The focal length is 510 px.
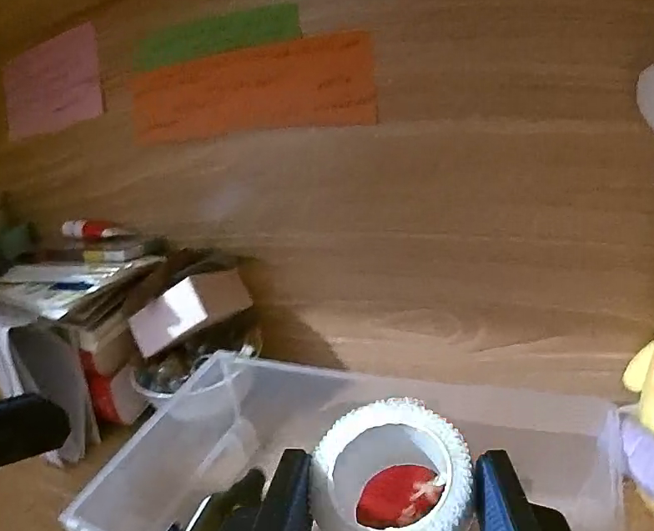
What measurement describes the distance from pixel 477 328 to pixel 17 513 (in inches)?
15.34

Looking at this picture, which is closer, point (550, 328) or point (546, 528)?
point (546, 528)

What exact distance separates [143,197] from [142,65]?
0.116 metres

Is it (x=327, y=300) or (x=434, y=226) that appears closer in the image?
(x=434, y=226)

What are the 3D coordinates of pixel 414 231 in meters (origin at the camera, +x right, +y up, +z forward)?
(0.061, 0.024, 0.358)

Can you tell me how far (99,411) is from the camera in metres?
0.393

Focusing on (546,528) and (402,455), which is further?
(402,455)

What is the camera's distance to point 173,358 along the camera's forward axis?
1.242ft

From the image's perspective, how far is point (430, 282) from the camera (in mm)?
368

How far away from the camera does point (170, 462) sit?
29.1 centimetres

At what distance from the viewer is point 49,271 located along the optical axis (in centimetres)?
37.6

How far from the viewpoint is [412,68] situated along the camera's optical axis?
315 millimetres

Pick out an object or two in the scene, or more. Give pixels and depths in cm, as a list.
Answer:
- white egg-shaped holder (396, 495): 26.0 cm

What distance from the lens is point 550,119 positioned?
0.966 ft

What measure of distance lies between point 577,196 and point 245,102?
0.241 m

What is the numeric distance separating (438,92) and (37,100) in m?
0.380

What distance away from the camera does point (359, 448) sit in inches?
4.61

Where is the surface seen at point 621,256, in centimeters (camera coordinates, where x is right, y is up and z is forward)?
(19.6, 1.1, 30.6)
